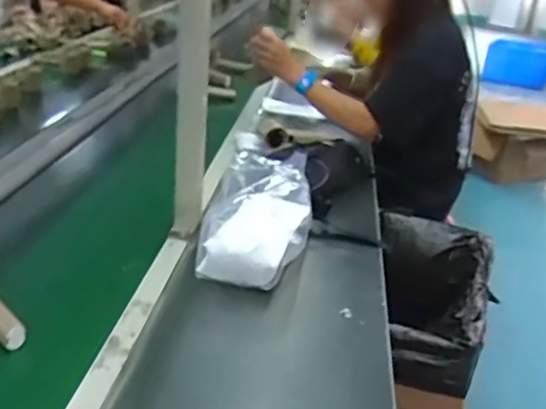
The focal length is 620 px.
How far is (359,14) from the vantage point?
1.798 metres

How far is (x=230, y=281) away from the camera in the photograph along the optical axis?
2.795 feet

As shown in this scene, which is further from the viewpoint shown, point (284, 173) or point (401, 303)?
point (401, 303)

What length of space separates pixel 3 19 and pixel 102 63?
1.180 ft

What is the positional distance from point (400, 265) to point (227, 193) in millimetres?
503

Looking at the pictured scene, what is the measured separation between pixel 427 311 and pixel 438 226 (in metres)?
0.209

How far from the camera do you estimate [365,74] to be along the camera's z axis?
1.587 meters

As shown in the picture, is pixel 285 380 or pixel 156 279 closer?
pixel 285 380

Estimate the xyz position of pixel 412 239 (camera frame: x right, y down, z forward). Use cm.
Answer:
(33.4, 8.5, 149.6)

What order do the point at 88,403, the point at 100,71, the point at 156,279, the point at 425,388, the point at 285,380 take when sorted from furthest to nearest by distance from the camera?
the point at 100,71 > the point at 425,388 > the point at 156,279 > the point at 285,380 > the point at 88,403

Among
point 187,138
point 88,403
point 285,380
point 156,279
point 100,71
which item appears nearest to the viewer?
point 88,403

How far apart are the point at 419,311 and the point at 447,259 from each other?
13.3 cm

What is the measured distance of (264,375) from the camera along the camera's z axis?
72.3cm

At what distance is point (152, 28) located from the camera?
2.418 metres

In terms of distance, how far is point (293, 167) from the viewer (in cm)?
104.6

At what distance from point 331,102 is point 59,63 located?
0.782m

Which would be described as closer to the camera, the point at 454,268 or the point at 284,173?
the point at 284,173

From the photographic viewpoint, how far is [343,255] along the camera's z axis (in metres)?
1.003

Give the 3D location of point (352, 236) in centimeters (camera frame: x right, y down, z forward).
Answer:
(13.8, 5.5, 107.7)

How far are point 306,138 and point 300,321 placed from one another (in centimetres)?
52.2

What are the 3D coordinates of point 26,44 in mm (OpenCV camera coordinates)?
(-741, -481, 1854)

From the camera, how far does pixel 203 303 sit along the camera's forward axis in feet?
2.634

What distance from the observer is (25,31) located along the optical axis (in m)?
1.849
